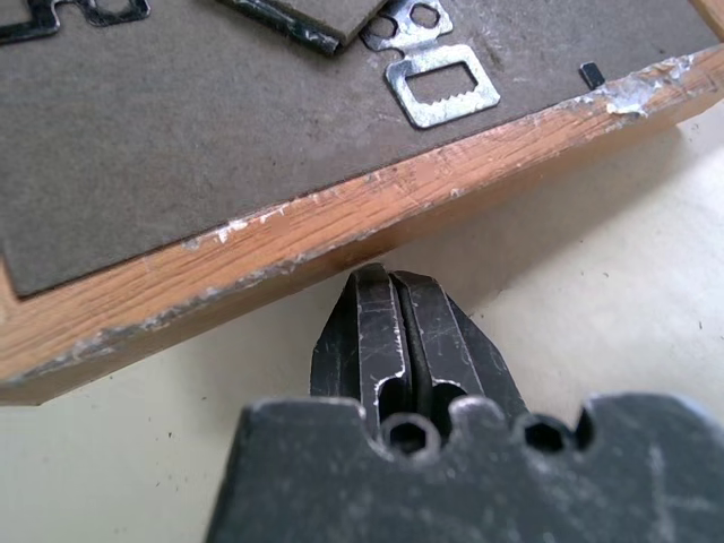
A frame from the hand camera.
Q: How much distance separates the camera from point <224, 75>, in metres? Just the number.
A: 0.088
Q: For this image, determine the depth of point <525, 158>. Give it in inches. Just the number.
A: 3.7
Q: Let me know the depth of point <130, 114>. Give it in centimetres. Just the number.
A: 8.2
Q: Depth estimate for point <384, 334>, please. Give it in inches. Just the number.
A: 2.8
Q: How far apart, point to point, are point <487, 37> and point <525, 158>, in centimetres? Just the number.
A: 3.4
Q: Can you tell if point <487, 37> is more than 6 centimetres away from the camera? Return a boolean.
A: true
